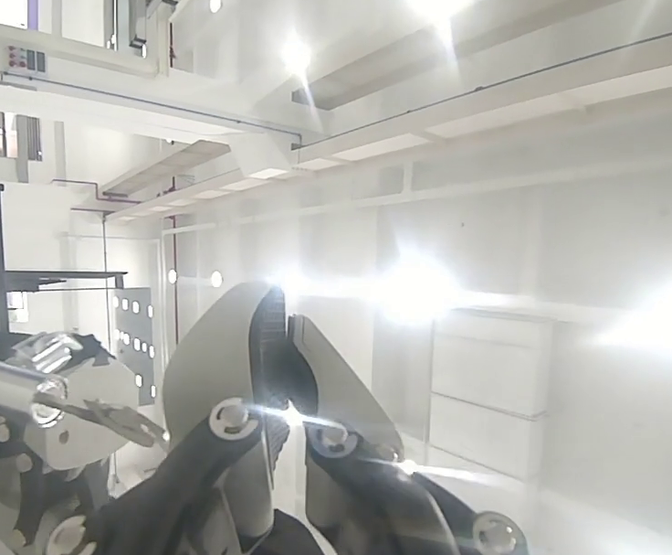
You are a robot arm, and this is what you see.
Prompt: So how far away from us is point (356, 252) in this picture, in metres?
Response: 5.798 m

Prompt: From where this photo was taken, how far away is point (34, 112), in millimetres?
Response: 5526 mm

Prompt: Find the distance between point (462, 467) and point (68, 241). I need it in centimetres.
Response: 691.4 cm

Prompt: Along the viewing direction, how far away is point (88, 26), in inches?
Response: 243.7 in

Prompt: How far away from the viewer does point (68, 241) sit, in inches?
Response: 276.6 in

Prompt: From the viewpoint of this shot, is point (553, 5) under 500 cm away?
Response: yes

